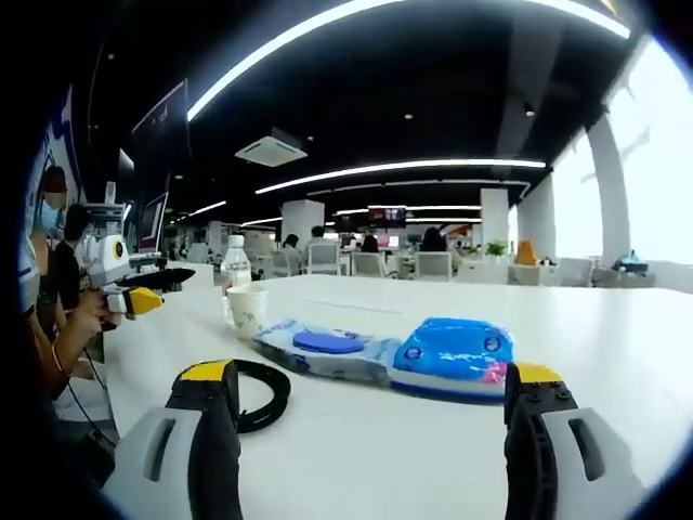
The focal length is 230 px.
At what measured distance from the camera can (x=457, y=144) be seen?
343.7 centimetres

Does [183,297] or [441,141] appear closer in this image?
[183,297]

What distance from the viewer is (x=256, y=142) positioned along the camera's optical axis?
110.19 inches

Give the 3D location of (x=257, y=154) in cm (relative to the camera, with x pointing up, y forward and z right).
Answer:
(180.8, 315.2, -183.7)

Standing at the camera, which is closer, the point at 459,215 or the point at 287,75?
the point at 287,75

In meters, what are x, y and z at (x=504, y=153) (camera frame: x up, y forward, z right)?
(2.034, 3.340, 2.461)

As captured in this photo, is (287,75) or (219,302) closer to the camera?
(219,302)

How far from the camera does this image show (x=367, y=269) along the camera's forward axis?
2982 millimetres

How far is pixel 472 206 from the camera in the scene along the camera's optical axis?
4.87m

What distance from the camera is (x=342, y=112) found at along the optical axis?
2673 mm

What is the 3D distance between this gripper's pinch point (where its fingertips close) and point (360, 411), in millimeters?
111

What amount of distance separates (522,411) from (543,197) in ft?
16.84

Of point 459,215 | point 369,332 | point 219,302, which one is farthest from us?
point 459,215

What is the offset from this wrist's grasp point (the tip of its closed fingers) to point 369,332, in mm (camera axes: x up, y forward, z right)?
(-71, 295, -10)

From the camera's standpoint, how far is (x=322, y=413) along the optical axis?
18.7 centimetres

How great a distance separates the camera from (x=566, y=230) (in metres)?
2.76

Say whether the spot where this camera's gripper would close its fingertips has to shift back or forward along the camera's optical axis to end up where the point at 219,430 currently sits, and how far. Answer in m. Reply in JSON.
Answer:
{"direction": "back", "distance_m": 0.078}

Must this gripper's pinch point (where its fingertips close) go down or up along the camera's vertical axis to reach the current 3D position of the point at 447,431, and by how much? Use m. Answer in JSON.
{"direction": "down", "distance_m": 0.091}

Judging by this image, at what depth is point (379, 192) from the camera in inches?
201.08

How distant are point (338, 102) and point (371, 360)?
3.16 meters

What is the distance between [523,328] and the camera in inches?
15.21

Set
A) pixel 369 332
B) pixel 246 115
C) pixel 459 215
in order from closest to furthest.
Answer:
pixel 369 332 < pixel 246 115 < pixel 459 215

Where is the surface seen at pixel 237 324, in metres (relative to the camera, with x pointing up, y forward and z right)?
(-0.102, 0.339, -0.225)

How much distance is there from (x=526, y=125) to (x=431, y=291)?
11.382ft

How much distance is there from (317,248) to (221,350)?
114.94 inches

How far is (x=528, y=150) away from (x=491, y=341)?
4.52 m

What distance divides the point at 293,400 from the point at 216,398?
169mm
